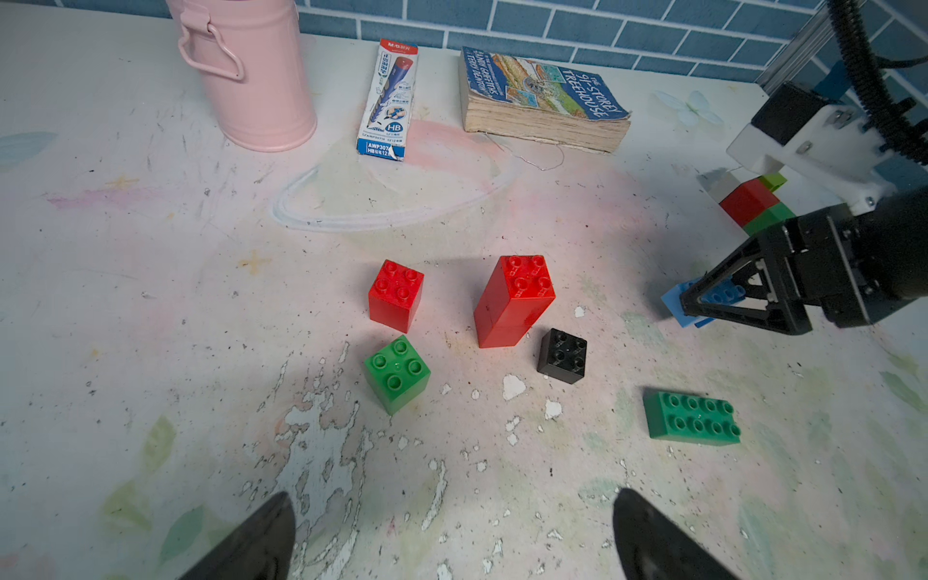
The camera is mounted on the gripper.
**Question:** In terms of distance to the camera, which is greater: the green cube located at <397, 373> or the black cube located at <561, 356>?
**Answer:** the black cube

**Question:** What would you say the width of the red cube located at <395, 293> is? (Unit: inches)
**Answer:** 1.4 inches

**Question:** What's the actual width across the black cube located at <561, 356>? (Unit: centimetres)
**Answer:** 3.6 centimetres

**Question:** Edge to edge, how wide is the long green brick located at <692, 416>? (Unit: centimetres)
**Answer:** 3.5 centimetres

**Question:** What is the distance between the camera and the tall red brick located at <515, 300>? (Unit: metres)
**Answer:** 0.212 metres

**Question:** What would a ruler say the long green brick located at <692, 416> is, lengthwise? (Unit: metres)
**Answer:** 0.071 metres

